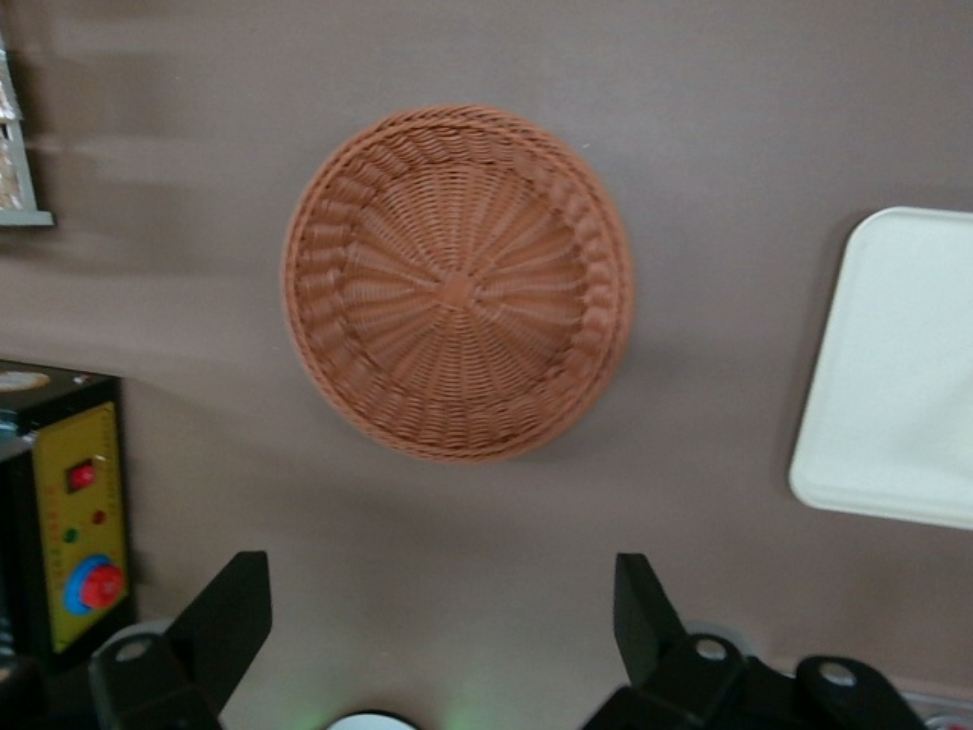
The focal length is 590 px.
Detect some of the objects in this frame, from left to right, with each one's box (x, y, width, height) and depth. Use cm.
1. black and yellow machine: [0, 360, 135, 312]; 56.4 cm
2. white round object: [0, 371, 50, 21]; 55.9 cm
3. brown wicker basket: [283, 106, 349, 356]; 52.4 cm
4. white plastic tray: [791, 208, 182, 321]; 51.7 cm

